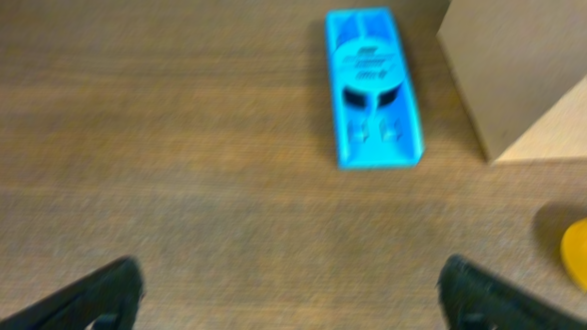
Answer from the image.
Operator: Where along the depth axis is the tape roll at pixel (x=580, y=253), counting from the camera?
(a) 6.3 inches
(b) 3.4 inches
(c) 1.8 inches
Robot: (a)
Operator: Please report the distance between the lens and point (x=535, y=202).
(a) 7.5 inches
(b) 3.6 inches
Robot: (a)
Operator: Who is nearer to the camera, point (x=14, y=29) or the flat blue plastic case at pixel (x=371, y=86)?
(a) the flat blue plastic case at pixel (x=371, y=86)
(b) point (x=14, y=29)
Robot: (a)
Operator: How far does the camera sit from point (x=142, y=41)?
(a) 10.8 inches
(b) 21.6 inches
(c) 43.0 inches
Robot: (a)
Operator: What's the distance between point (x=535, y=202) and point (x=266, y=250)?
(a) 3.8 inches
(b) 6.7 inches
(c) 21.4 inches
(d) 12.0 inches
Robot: (b)
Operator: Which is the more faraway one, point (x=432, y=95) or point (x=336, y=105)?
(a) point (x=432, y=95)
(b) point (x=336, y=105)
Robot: (a)
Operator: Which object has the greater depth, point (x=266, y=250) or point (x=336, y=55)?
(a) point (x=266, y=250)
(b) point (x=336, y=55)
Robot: (b)
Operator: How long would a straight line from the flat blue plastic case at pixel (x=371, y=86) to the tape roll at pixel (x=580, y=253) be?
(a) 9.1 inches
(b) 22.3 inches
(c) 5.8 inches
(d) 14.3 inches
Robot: (c)
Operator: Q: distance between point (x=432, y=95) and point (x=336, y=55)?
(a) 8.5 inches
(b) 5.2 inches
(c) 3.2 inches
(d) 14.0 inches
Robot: (c)
